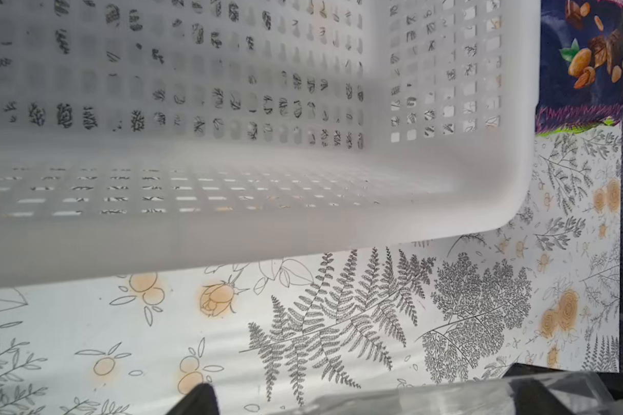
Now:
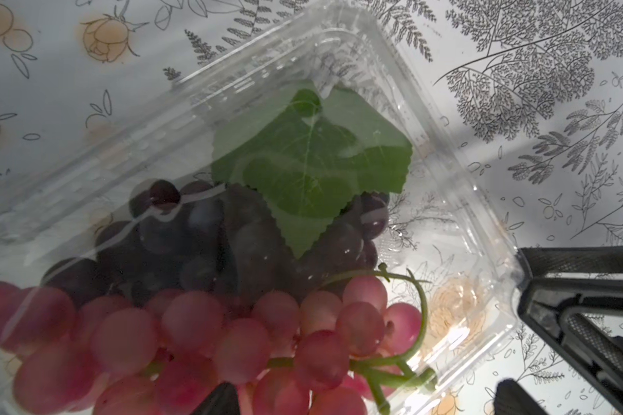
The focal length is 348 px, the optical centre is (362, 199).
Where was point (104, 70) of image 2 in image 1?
[207, 322]
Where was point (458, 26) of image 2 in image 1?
[436, 303]
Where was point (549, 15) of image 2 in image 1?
[486, 299]
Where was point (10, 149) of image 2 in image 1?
[115, 383]
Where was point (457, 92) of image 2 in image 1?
[427, 347]
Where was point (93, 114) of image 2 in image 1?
[188, 356]
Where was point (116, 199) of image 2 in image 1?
out of view
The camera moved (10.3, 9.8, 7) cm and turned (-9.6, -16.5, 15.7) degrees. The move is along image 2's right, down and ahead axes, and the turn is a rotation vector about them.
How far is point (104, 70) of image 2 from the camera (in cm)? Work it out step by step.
Same point in image 1: (207, 322)
Lens distortion: small, but non-square pixels can throw off triangulation
Depth by eye ≈ 15.3 cm
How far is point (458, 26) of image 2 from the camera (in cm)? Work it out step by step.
Same point in image 1: (436, 303)
Lens distortion: small, but non-square pixels can throw off triangulation
Depth by eye ≈ 20.1 cm
